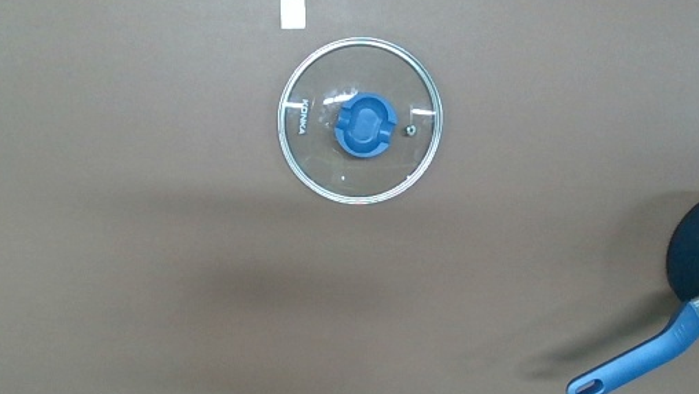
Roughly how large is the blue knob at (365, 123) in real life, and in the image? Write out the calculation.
Physical size ≈ 6.2 cm
Endpoints: (355, 156), (375, 94)
Size in the image = √((375 - 355)² + (156 - 94)²) = 65 px
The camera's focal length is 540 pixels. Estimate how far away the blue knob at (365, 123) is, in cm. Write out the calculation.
Distance from the camera = focal length × physical size / size in the image = 540 × 6.2 / 65 = 51.5 cm
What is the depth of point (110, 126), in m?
0.557
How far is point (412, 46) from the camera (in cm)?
54.8
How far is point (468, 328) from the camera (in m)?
0.614
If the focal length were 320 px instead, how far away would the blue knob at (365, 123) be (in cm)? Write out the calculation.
Distance from the camera = focal length × physical size / size in the image = 320 × 6.2 / 65 = 30.5 cm
